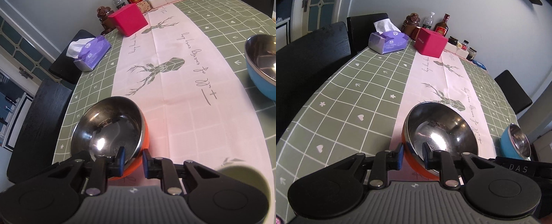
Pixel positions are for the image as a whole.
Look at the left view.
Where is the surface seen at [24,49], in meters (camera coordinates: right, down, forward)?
(-1.250, -0.724, 1.036)

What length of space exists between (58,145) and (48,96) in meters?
0.218

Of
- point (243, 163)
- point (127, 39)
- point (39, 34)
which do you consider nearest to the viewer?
point (243, 163)

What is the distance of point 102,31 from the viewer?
2.807ft

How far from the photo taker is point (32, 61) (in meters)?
1.215

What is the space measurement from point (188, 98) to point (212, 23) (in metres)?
0.313

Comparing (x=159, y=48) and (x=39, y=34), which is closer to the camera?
(x=159, y=48)

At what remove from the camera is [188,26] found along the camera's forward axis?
38.2 cm

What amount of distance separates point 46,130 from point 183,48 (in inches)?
20.25

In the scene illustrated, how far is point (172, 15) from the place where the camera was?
486 mm

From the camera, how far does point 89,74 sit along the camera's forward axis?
534 mm

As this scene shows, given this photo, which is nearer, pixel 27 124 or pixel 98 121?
pixel 98 121

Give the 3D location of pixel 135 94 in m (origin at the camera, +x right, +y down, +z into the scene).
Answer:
(-0.004, -0.040, 0.321)

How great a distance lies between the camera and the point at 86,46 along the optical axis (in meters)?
0.509

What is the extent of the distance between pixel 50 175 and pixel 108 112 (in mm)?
159

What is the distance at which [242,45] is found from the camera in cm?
23.8

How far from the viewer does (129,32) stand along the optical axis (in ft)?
1.778
